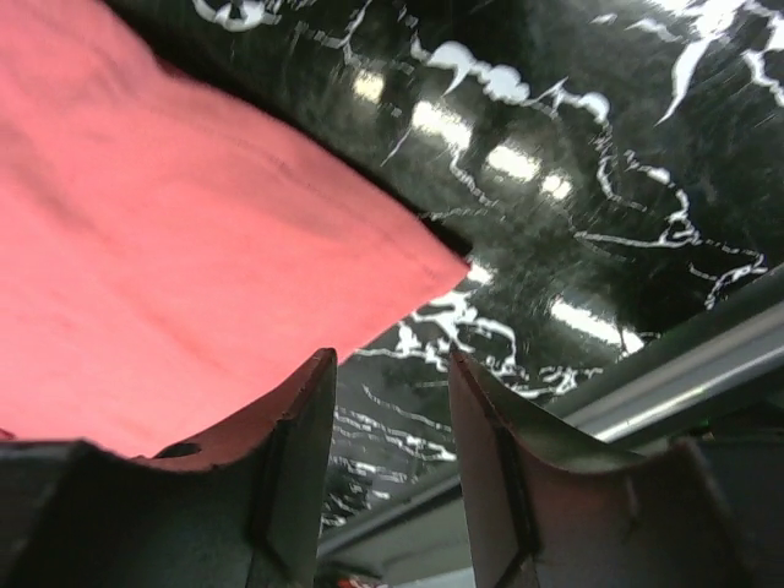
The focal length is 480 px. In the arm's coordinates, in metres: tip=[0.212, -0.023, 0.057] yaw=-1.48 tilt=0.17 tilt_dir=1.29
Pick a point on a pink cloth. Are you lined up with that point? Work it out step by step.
Pink cloth: pixel (189, 245)
Spot straight below the gripper: (412, 258)
Gap right in the image ≈ -0.093 m
Gap up in the image ≈ -0.007 m, ignoring height (the point only appears above the landing spot because of the viewpoint)
Image right, in the arm's axes = (cos(yaw), sin(yaw)) = (cos(-1.48), sin(-1.48)) = (0.091, -0.996)
Image up, in the arm's axes = (-sin(yaw), cos(yaw)) = (0.996, 0.091)
Move = gap right × image right + gap up × image up = -0.093 × (0.091, -0.996) + (-0.007) × (0.996, 0.091) = (-0.015, 0.092) m
Goal = tip + move = (0.212, -0.023) + (-0.015, 0.092) = (0.197, 0.069) m
Distance to move = √((-0.015)² + 0.092²) = 0.093 m
Lined up (within 0.02 m)? 0.093 ≥ 0.02, so no
